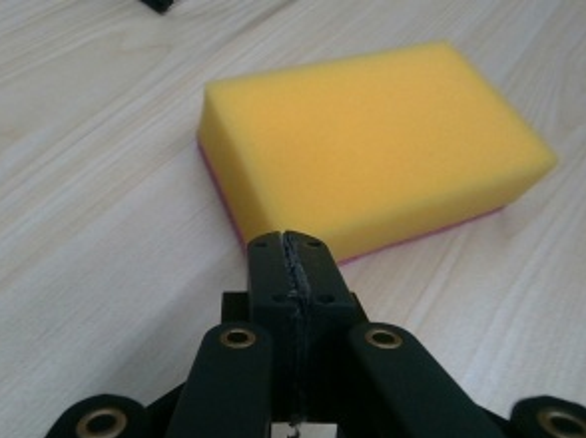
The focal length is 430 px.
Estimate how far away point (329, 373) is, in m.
0.077
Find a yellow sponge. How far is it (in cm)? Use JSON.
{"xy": [369, 148], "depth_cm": 14.6}
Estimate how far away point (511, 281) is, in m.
0.161
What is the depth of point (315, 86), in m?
0.156
